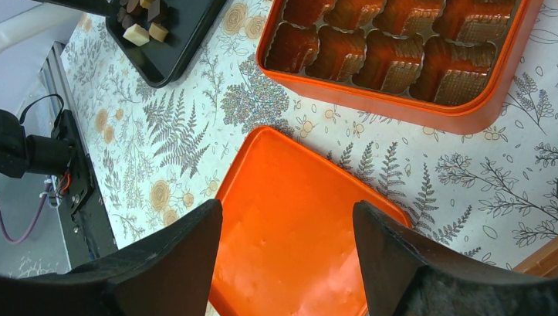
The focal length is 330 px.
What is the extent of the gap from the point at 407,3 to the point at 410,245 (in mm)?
237

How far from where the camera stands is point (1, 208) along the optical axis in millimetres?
763

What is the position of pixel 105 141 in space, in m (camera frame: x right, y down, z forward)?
(-0.276, -0.027, 0.538)

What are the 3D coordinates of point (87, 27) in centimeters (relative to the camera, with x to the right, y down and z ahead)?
(-36.2, -24.6, 64.3)

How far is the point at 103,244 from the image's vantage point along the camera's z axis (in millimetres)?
493

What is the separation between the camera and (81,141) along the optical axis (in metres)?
0.585

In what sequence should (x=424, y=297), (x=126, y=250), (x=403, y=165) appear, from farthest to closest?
(x=403, y=165) > (x=126, y=250) > (x=424, y=297)

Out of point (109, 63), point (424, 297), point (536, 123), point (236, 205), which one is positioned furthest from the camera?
point (109, 63)

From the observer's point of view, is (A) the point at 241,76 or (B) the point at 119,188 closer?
(A) the point at 241,76

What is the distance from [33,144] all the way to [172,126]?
264mm

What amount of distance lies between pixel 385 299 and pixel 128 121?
0.491 m

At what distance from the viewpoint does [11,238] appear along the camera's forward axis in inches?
27.55

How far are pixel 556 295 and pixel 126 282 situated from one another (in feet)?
0.223

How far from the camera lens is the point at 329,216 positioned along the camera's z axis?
283 millimetres

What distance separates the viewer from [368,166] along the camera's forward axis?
0.899 ft

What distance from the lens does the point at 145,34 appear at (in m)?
0.497

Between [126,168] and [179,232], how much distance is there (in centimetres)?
43.3

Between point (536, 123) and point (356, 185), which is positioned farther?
point (356, 185)

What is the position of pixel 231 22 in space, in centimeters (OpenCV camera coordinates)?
(-5.6, -16.1, 40.2)

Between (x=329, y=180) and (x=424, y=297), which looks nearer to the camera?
(x=424, y=297)

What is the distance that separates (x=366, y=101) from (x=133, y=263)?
7.95 inches

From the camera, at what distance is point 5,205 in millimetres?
748

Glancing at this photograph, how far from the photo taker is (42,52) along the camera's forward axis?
736 millimetres
